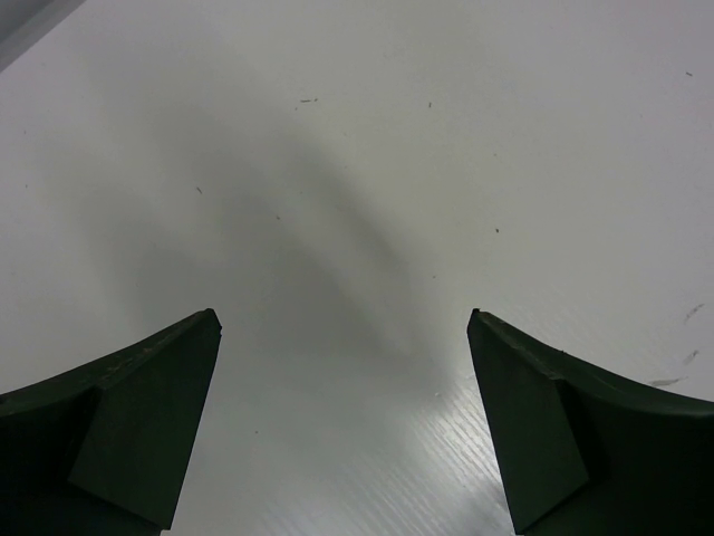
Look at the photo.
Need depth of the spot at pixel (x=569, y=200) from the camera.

0.222 m

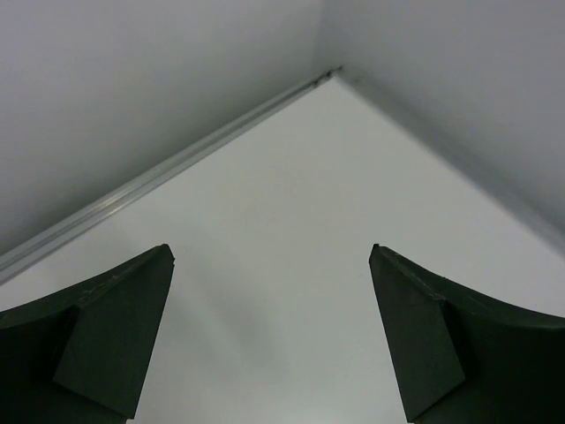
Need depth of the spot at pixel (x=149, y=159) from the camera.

0.541 m

